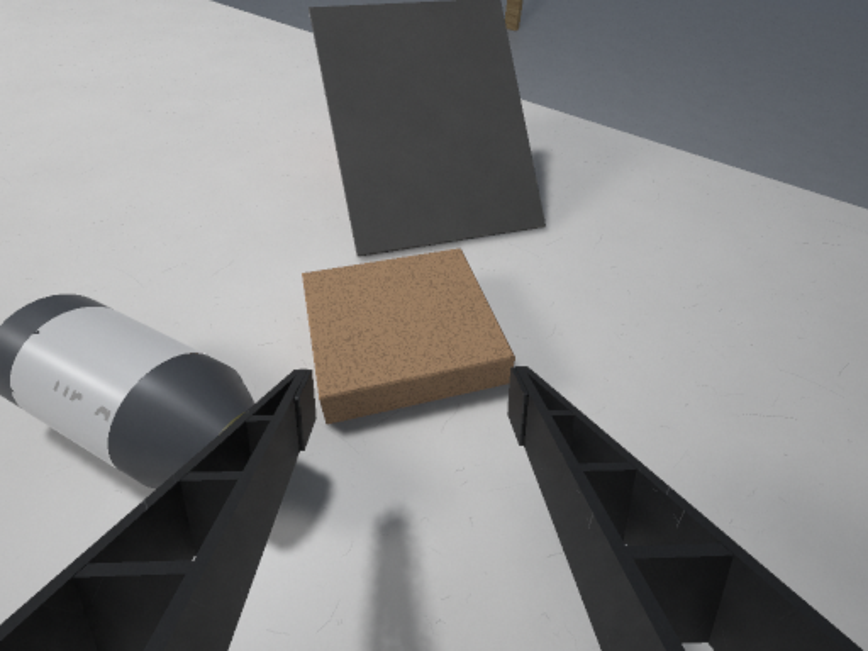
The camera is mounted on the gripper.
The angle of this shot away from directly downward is 42°.
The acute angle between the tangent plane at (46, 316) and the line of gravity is 84°.
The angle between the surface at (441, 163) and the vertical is 50°.
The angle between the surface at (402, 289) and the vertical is 90°.
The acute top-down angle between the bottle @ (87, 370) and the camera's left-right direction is 27°.
